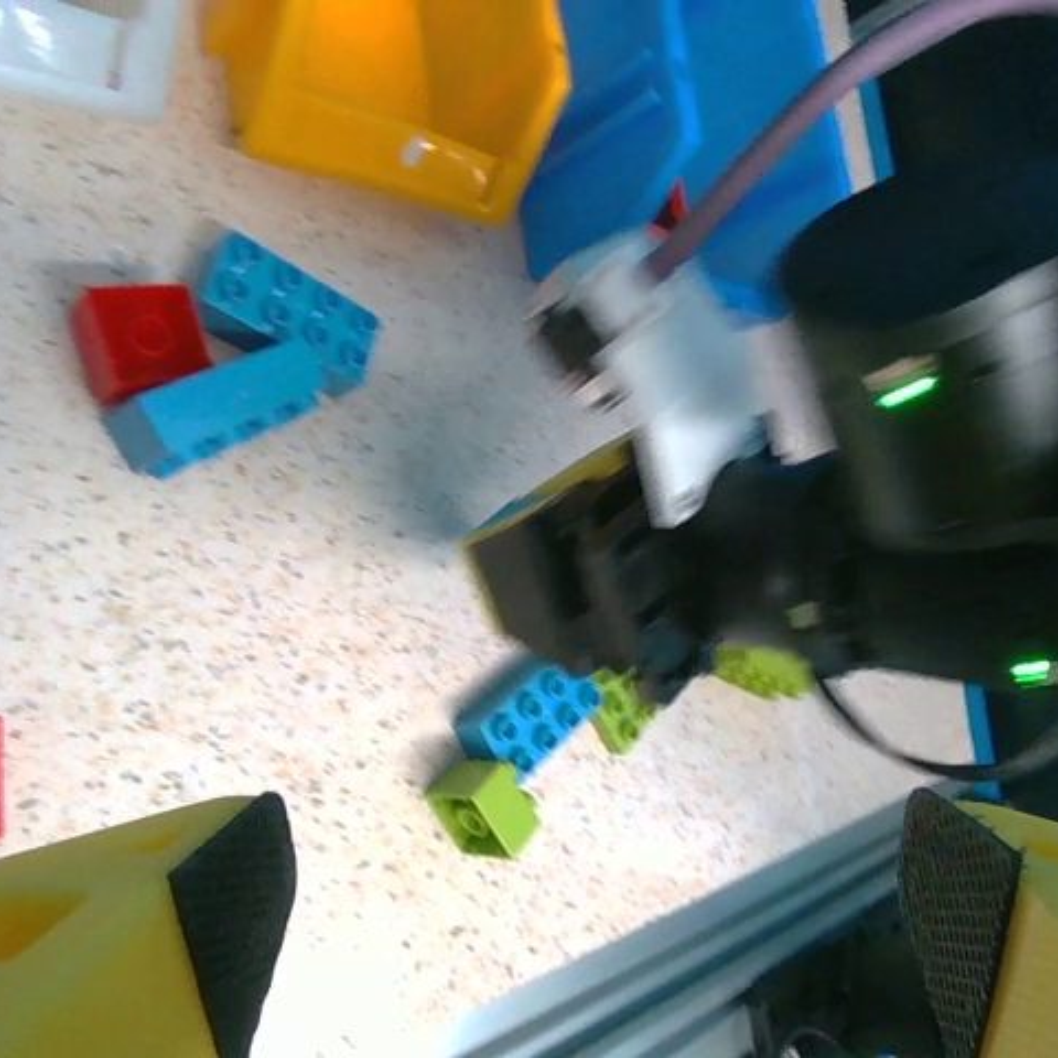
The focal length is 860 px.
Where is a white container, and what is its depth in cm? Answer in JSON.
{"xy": [98, 56], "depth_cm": 25.4}
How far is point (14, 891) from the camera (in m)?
0.069
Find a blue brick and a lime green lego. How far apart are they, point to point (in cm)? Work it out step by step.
Blue brick: pixel (173, 428), depth: about 25.9 cm
Lime green lego: pixel (477, 799), depth: about 31.5 cm
Offset across the image: about 15.5 cm
Depth offset = 31.5 - 25.9 = 5.6 cm
Total distance = sqrt(offset across the image^2 + depth offset^2) = sqrt(15.5^2 + 5.6^2) = 16.5 cm
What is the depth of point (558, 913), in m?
0.371
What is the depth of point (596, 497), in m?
0.249
